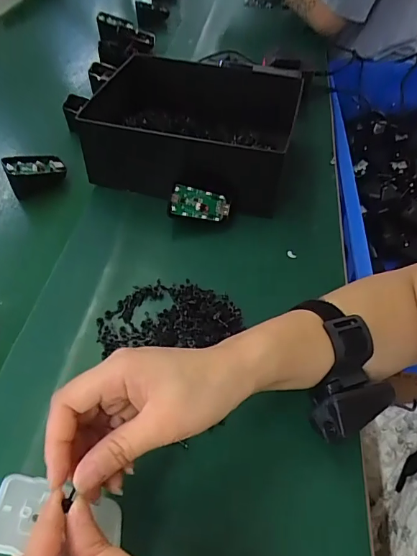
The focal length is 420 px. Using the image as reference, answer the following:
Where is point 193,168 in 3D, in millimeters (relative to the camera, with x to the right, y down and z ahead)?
(-18, -125, 484)

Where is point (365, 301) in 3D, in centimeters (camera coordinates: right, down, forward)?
(12.9, 1.9, 34.6)

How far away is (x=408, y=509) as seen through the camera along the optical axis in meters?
0.37

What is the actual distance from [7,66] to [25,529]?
4.222ft

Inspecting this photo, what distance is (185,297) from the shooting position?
0.40 metres

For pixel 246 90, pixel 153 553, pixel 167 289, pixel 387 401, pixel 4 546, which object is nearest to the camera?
pixel 4 546

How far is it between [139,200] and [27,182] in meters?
0.14

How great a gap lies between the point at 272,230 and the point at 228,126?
0.22 m

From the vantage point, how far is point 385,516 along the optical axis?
40.5cm

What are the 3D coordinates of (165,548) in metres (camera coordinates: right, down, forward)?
(-0.029, 0.182, 0.284)

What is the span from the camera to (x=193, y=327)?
0.38 meters

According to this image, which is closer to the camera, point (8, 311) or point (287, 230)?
point (8, 311)

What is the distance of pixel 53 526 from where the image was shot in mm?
203

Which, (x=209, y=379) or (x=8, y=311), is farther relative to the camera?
(x=8, y=311)

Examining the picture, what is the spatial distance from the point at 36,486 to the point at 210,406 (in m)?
0.11

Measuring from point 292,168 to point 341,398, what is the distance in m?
0.32

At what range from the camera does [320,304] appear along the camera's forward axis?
323mm

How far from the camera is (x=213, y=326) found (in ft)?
1.26

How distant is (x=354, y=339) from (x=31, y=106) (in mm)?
1334

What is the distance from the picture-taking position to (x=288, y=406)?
1.026 feet

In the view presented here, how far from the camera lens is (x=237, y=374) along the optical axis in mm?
254

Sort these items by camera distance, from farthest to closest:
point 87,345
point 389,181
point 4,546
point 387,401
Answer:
point 389,181 → point 87,345 → point 387,401 → point 4,546

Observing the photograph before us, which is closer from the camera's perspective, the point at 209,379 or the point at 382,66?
the point at 209,379
